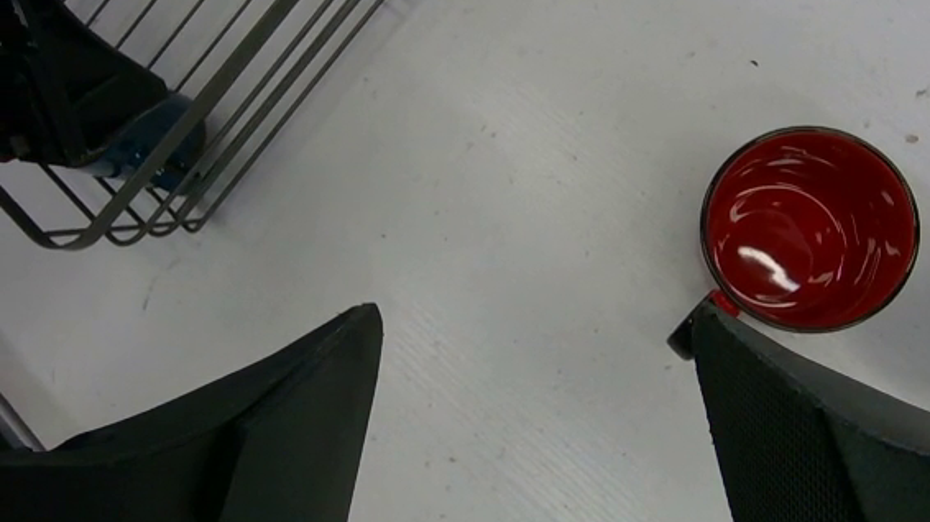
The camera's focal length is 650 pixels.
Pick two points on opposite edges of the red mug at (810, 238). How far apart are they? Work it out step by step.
Physical span ≈ 8.8 cm
Endpoints: (810, 127), (810, 332)
Span in the image = 332 - 127 = 205 px
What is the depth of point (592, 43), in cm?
38.9
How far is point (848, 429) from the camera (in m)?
0.074
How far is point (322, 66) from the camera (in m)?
0.419
